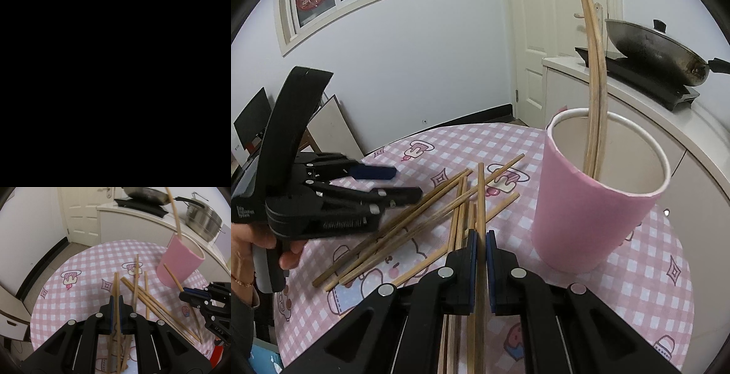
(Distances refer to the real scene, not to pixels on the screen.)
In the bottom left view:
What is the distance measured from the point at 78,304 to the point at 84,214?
1178mm

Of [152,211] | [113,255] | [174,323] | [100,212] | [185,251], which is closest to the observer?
[185,251]

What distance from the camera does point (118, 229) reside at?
41.9 centimetres

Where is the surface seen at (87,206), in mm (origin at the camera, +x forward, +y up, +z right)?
(791, 832, -337)

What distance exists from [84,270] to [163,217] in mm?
468

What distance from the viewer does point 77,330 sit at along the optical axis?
0.207ft

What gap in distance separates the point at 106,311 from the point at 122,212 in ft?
1.366

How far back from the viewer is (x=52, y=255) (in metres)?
1.191

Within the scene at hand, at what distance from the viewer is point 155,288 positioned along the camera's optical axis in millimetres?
186

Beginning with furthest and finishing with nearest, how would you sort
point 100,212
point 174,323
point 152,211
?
point 100,212 → point 152,211 → point 174,323

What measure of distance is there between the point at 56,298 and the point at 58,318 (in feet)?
0.144

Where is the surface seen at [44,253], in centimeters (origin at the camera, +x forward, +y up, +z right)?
(104.8, 35.1, -114.1)

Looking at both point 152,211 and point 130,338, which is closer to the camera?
point 130,338

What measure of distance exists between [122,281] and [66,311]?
0.134 metres

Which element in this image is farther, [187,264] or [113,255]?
[113,255]

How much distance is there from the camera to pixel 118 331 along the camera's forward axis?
13.0 centimetres

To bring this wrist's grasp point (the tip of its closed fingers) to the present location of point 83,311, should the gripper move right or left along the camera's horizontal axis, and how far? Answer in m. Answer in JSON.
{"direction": "left", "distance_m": 0.061}

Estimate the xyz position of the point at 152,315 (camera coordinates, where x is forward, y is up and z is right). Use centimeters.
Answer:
(15.1, -7.7, 7.1)

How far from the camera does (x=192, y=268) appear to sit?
12.2 cm

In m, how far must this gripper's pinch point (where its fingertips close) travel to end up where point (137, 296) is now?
0.055

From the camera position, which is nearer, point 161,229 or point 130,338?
point 130,338

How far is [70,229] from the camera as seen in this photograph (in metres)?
1.172

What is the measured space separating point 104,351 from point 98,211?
0.539m

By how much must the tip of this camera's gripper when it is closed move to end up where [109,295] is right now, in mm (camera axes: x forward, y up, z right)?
(41, -3, -13)

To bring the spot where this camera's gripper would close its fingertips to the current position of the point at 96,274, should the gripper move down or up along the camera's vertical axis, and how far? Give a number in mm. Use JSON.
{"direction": "up", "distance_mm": 37}

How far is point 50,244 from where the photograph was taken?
3.596 feet

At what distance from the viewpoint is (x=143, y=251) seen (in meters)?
0.253
